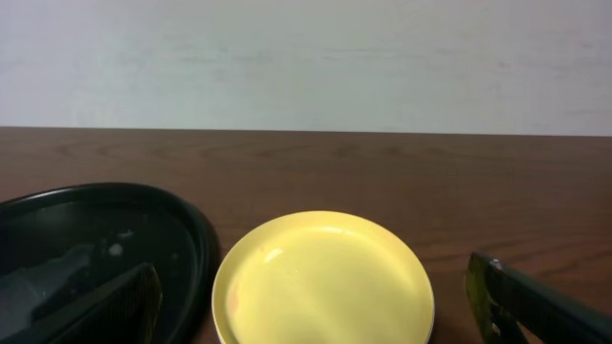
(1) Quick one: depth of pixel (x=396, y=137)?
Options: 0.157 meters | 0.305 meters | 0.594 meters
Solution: 0.594 meters
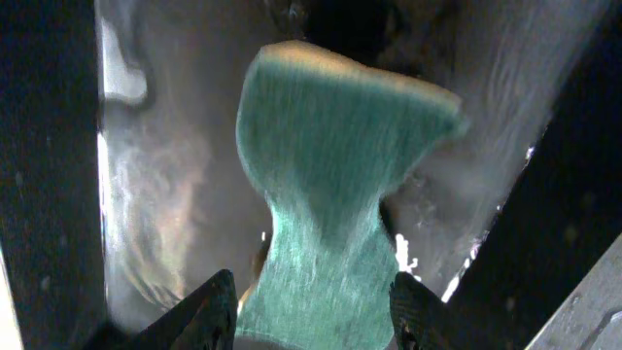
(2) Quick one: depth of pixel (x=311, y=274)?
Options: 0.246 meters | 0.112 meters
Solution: 0.112 meters
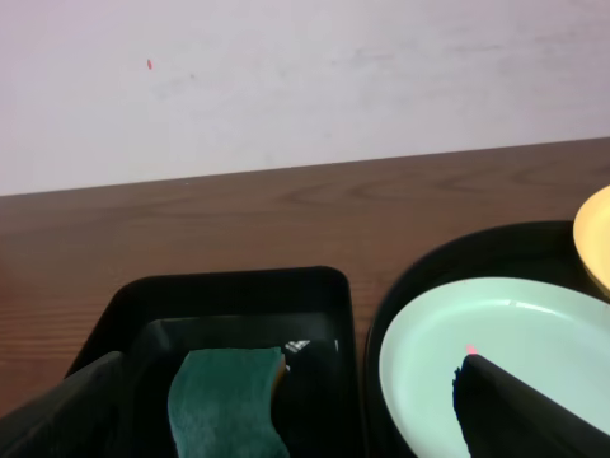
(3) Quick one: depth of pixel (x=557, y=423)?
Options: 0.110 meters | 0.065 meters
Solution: 0.065 meters
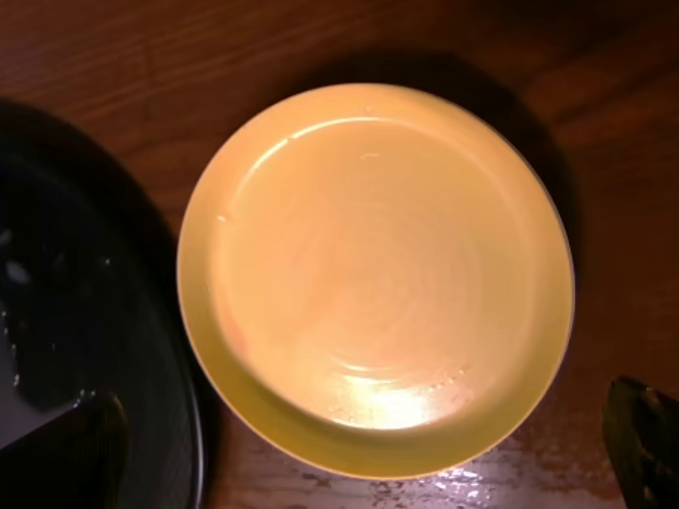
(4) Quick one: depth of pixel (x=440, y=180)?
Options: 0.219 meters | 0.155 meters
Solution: 0.219 meters
